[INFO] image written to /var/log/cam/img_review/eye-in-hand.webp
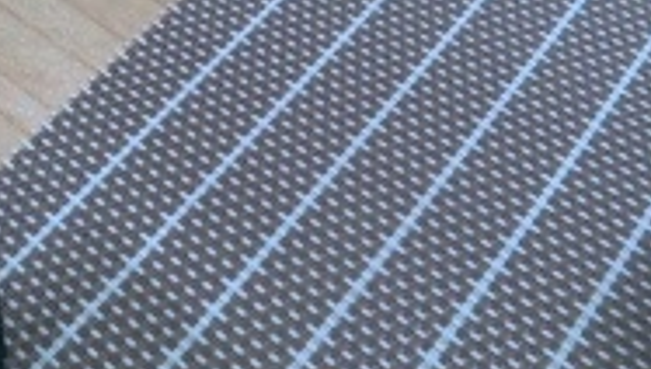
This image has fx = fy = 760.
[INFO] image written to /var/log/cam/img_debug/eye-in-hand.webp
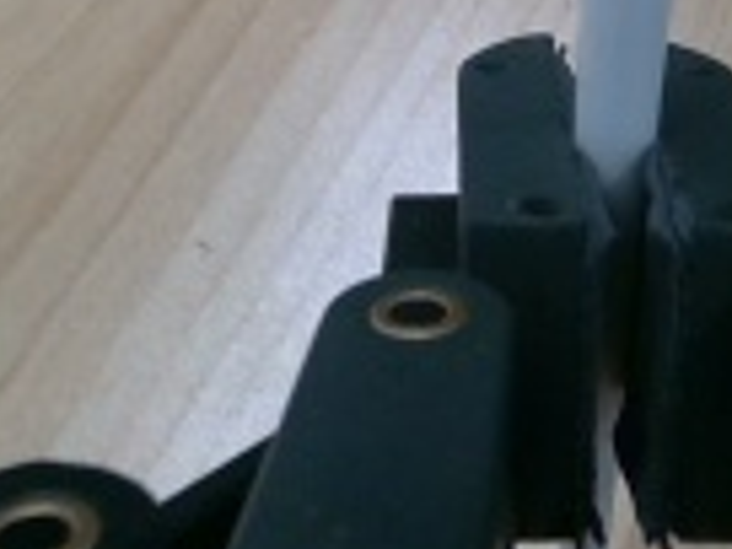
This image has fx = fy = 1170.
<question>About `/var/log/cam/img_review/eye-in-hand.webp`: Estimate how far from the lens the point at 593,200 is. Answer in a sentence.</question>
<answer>Along the camera's viewing axis, the point at 593,200 is 106 millimeters out.</answer>
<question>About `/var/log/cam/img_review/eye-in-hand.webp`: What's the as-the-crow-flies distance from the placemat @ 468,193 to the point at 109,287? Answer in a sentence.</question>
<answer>The distance separating the placemat @ 468,193 and the point at 109,287 is roughly 50 millimeters.</answer>
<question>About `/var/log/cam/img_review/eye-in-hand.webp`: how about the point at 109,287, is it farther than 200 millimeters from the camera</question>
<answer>no</answer>
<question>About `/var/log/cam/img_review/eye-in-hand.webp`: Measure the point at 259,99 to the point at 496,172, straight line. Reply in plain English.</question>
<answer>Straight-line distance, the point at 259,99 to the point at 496,172: 36 millimeters.</answer>
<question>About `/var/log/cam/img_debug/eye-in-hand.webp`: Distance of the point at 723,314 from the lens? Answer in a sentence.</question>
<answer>The camera is separated from the point at 723,314 by 81 millimeters.</answer>
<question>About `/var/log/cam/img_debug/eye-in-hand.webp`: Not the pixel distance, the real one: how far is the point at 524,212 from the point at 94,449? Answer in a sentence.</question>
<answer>The real-world distance between the point at 524,212 and the point at 94,449 is approximately 103 millimeters.</answer>
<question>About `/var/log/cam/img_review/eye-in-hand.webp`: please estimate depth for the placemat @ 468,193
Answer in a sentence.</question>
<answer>The camera is separated from the placemat @ 468,193 by 106 millimeters.</answer>
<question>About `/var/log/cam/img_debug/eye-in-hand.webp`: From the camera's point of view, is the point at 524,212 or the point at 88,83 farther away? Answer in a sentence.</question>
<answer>Of the point at 88,83 and the point at 524,212, the more distant from the viewpoint is the point at 88,83.</answer>
